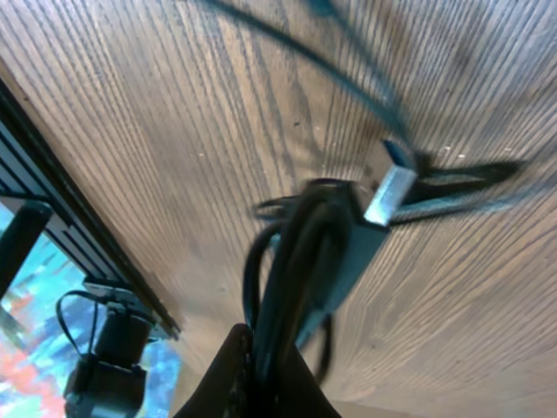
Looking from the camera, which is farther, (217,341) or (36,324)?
(36,324)

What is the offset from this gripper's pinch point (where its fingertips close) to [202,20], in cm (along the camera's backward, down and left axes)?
(-8.1, -12.3, 3.1)

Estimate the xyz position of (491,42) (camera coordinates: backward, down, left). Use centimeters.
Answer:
(-16.4, -7.1, -9.1)

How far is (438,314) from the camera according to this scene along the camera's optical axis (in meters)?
0.405

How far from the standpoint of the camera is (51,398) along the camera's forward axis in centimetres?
98.2

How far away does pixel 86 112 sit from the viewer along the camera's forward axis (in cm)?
24.0

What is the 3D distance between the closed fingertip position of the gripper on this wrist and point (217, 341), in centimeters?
62.1

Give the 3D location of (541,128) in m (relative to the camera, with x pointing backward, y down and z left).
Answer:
(-0.196, -0.041, -0.133)

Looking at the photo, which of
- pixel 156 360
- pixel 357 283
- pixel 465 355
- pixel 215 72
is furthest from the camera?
pixel 156 360

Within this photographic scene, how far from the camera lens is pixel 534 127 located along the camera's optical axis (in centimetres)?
19.6

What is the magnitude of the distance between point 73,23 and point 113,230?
0.229 meters

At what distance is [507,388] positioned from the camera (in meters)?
0.586

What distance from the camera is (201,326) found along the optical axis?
611mm

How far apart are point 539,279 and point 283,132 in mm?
250

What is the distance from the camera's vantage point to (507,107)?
0.189 metres

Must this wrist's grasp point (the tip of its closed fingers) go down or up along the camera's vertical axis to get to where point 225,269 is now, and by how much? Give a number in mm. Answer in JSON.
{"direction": "down", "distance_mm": 32}

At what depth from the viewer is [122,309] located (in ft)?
1.562

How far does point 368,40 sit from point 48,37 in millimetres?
168

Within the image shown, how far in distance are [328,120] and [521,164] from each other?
112 millimetres

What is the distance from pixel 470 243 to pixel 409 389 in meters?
0.527

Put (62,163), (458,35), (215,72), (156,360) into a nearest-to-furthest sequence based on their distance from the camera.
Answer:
(458,35)
(215,72)
(62,163)
(156,360)

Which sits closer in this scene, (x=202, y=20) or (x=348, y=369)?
(x=202, y=20)

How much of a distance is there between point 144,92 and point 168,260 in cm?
23.4

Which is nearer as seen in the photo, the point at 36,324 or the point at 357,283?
the point at 357,283

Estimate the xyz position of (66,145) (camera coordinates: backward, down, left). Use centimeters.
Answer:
(-27.2, -4.7, 15.7)

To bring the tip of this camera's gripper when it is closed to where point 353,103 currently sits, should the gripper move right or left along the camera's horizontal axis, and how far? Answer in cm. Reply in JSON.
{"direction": "right", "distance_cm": 4.4}

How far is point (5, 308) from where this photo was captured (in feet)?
3.583
